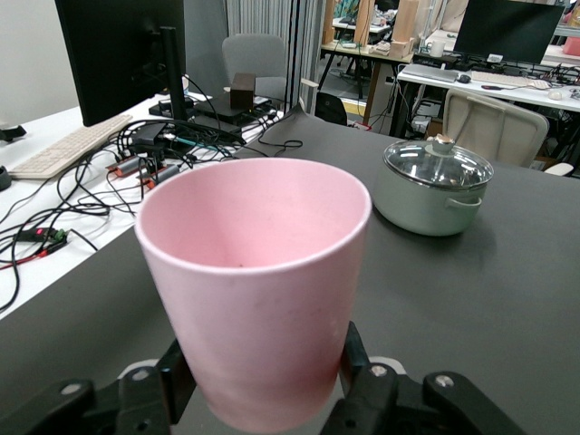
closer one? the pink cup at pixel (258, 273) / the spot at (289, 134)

pink cup at pixel (258, 273)

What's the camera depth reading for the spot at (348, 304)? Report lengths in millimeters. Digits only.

108

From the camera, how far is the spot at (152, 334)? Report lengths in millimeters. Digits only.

544

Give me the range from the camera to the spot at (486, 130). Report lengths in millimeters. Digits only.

1405

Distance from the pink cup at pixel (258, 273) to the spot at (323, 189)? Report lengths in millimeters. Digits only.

60

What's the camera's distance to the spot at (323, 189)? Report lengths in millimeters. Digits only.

132

